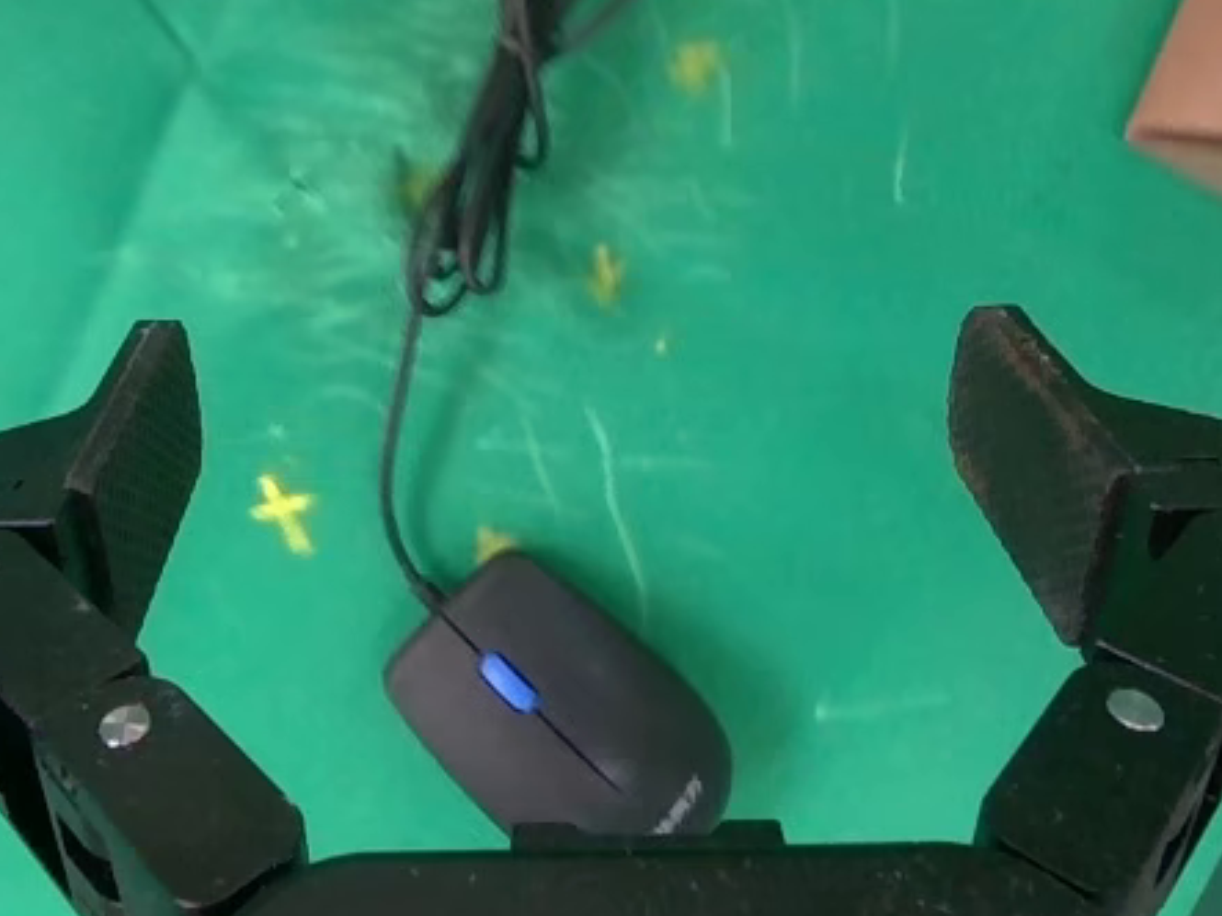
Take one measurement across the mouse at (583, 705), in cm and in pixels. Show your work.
Physical size ≈ 5.7 cm
Edge pixels: (488, 809), (641, 643)
Size in pixels = √((641 - 488)² + (809 - 643)²) = 226 px
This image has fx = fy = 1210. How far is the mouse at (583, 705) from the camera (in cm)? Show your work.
Distance = focal length × physical size / size in pixels = 1210 × 5.7 / 226 = 30.5 cm
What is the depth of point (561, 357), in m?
0.31
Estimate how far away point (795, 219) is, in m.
0.33
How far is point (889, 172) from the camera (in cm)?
33.2
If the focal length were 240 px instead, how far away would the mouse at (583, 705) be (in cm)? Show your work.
Distance = focal length × physical size / size in pixels = 240 × 5.7 / 226 = 6.1 cm
